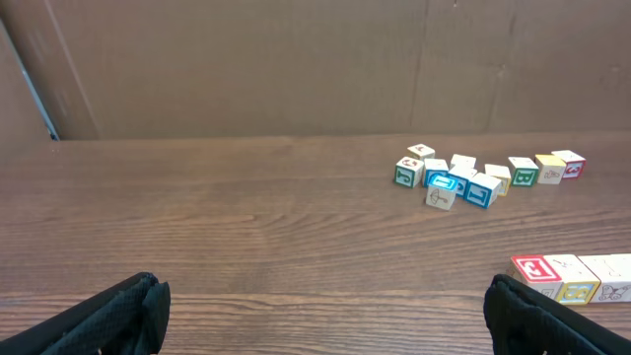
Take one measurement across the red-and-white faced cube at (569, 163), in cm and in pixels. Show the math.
Actual size ~ 4.1 cm
Endpoints: (568, 149), (571, 178)
Size in the image = sqrt((571 - 568)**2 + (178 - 149)**2) = 29 px
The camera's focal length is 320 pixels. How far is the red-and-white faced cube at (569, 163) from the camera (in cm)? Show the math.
Depth = focal length * actual size / size in the image = 320 * 4.1 / 29 = 45.2 cm
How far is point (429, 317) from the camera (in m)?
0.268
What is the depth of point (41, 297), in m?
0.295
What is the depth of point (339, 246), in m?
0.346
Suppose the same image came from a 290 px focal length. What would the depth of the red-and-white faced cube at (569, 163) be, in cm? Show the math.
Depth = focal length * actual size / size in the image = 290 * 4.1 / 29 = 41.0 cm
